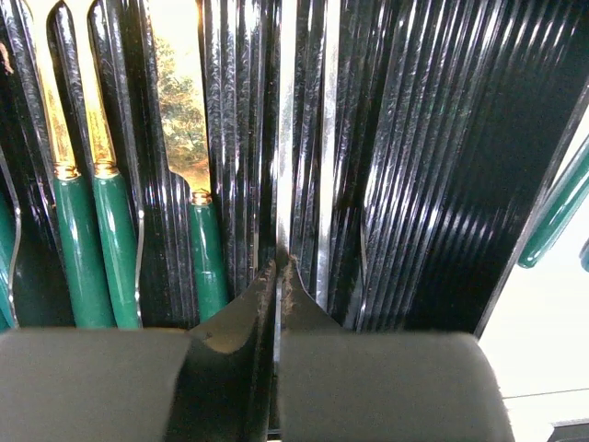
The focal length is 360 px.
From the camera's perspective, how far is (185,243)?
15.4cm

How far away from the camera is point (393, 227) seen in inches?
6.36

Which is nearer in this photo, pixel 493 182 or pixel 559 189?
pixel 493 182

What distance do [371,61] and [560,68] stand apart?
0.184ft

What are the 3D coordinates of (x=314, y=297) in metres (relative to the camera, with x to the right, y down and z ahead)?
(0.009, 0.035, 0.172)

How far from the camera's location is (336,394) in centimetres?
3.0

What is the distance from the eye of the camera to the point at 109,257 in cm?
14.3

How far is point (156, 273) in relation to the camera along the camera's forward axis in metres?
0.156

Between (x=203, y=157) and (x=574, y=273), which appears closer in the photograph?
(x=203, y=157)

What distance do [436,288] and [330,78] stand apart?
4.14 inches

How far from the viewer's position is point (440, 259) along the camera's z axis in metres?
0.165

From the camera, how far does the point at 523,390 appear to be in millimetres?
253

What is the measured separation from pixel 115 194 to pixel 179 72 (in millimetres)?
50

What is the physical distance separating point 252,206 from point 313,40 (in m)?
0.066

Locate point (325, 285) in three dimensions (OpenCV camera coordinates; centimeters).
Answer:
(1.4, 2.9, 17.0)

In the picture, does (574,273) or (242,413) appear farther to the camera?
(574,273)

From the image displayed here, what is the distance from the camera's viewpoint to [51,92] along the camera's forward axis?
0.117 m
